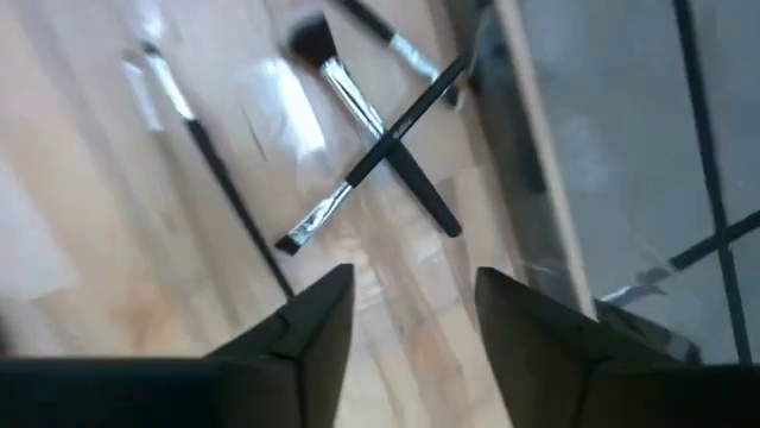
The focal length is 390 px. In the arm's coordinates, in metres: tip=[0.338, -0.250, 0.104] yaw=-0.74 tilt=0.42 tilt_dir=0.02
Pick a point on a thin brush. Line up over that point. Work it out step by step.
Thin brush: pixel (293, 239)
Spot straight below the gripper: (335, 234)
Error right in the picture ~ -0.023 m
Error up in the picture ~ -0.002 m
Picture right, in the arm's axes = (cos(yaw), sin(yaw)) = (cos(-0.74), sin(-0.74)) = (0.738, -0.674)
Picture up, in the arm's axes = (-sin(yaw), cos(yaw)) = (0.674, 0.738)
Move = error right * picture right + error up * picture up = -0.023 * (0.738, -0.674) + (-0.002) * (0.674, 0.738) = (-0.018, 0.014) m
New position = tip + move = (0.338, -0.250) + (-0.018, 0.014) = (0.320, -0.236) m
Distance to move = sqrt((-0.018)**2 + 0.014**2) = 0.023 m
Already lined up (within 0.02 m)? 0.023 >= 0.02, so no
